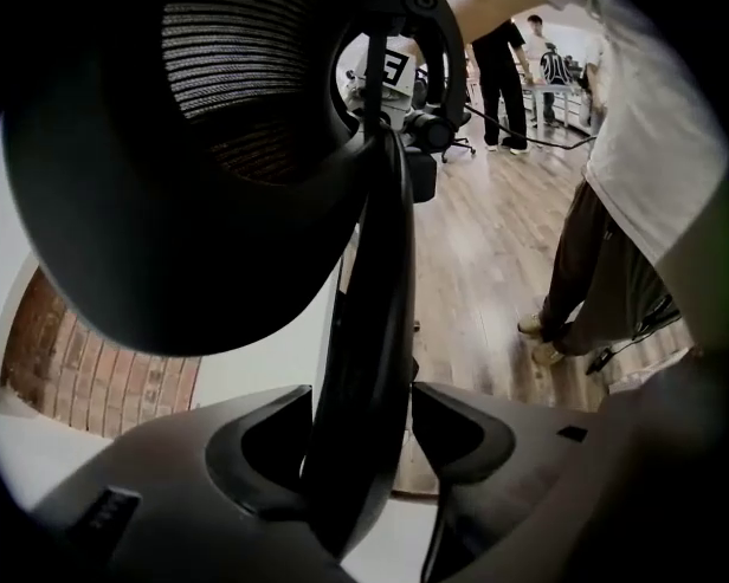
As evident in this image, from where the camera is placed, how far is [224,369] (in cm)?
44.7

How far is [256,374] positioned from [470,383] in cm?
94.0

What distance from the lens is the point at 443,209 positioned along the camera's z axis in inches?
58.32

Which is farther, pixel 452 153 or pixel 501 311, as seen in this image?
pixel 452 153

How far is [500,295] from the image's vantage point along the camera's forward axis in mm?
917

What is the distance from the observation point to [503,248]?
1.040 m

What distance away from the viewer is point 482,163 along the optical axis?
160.2 centimetres

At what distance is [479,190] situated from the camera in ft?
4.602

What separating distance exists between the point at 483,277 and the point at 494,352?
48.0 centimetres

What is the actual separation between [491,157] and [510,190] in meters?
0.807

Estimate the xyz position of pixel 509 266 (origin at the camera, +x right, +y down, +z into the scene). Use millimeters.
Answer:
(936, -165, 966)

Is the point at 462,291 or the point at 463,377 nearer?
the point at 463,377

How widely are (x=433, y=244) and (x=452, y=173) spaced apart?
1170 millimetres

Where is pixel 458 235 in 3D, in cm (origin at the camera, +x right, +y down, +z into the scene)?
(73.0, -43.5, 126.6)

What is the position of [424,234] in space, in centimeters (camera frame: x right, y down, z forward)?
(50.2, -48.0, 142.7)

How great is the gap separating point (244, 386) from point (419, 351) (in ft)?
2.883

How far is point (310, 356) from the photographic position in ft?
1.059

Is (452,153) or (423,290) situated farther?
(452,153)

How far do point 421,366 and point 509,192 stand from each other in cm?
169.1

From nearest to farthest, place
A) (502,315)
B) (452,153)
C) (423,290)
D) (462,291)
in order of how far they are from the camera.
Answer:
1. (502,315)
2. (462,291)
3. (423,290)
4. (452,153)

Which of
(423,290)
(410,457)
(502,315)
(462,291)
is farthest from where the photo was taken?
(423,290)

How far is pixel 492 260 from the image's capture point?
1040mm

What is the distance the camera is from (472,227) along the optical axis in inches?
48.78
